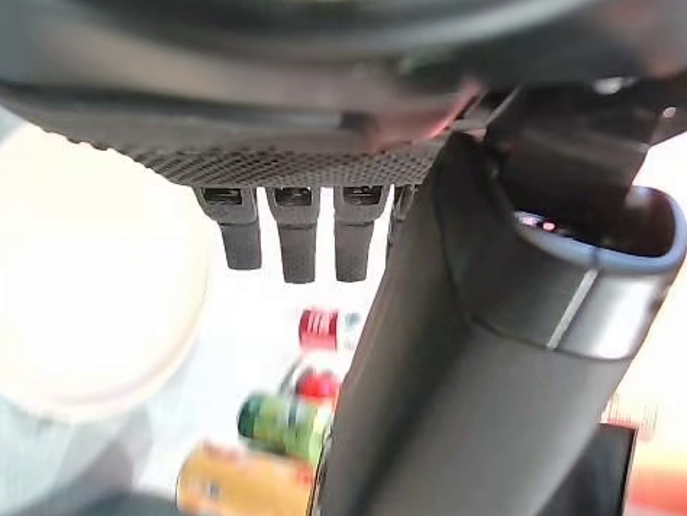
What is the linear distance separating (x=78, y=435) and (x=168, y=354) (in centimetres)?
8.4

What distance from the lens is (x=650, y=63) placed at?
49 mm

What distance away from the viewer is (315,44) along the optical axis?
0.048 m

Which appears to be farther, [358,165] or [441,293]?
[358,165]

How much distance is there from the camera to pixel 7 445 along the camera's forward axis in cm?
25.9

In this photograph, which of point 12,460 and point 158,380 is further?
point 158,380

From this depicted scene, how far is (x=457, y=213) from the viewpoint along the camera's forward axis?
51mm

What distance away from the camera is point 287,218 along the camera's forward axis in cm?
14.5

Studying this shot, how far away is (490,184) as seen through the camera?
5.0cm

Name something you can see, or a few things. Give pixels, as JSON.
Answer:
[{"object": "plate", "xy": [76, 283]}]

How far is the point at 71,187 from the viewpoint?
262mm

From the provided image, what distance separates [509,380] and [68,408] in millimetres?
292

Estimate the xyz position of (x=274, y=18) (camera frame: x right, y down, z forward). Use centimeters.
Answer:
(-0.7, -2.3, 4.6)

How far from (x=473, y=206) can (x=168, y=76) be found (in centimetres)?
3.7

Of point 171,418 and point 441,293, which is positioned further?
point 171,418

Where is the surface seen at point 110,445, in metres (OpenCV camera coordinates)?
(-0.185, 0.149, 0.329)

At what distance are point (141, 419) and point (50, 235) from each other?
185 mm

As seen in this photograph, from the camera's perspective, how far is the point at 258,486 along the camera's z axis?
339 mm
